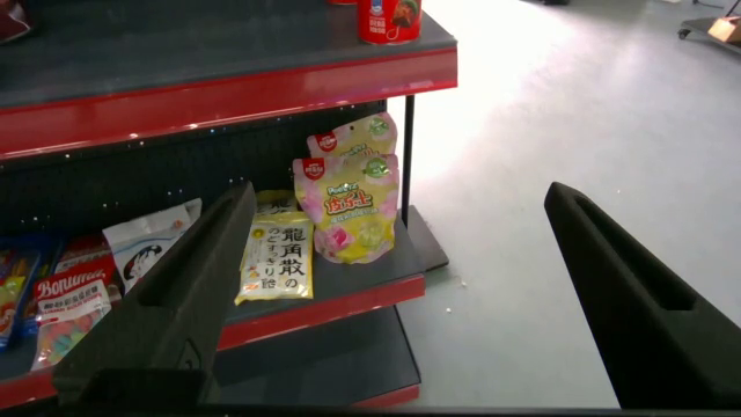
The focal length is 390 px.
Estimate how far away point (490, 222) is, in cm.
154.3
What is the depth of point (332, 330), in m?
1.053
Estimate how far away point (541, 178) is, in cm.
173.3
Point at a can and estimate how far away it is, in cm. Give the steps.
Location: (389, 17)
Endpoints: (358, 22), (420, 22)
Span in the image = 420 - 358 = 62 px
Actual span ≈ 6.1 cm
Distance = focal length * actual span / span in the image = 390 * 6.1 / 62 = 38.4 cm
